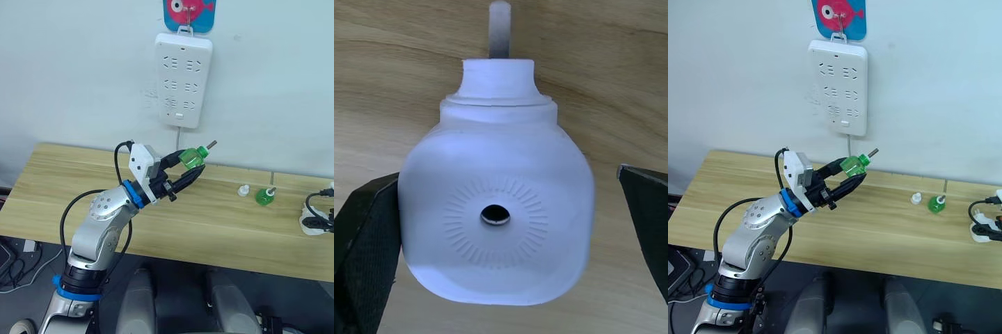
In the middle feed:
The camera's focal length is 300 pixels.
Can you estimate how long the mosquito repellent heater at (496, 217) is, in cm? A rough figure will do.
Roughly 9 centimetres.
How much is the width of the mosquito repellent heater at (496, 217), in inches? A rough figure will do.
I'd put it at 2 inches.
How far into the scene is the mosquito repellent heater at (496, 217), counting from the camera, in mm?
About 86 millimetres from the camera.
